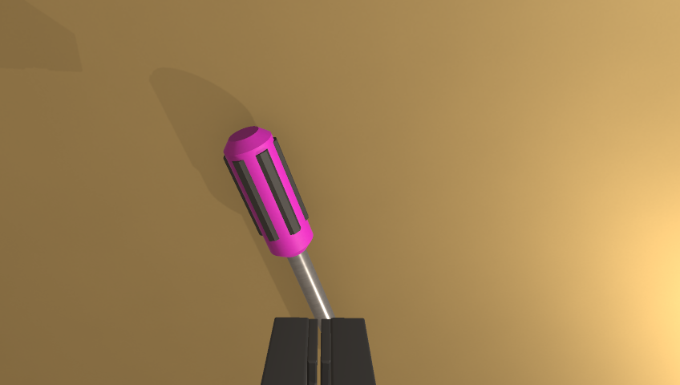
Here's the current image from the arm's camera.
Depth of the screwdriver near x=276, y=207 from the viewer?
6.5 in.

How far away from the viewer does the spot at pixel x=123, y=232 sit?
7.4 in.

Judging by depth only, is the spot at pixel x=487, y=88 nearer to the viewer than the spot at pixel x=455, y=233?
Yep.

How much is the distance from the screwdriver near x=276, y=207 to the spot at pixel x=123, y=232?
2.5 in.

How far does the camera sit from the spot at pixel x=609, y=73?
6.4 in.

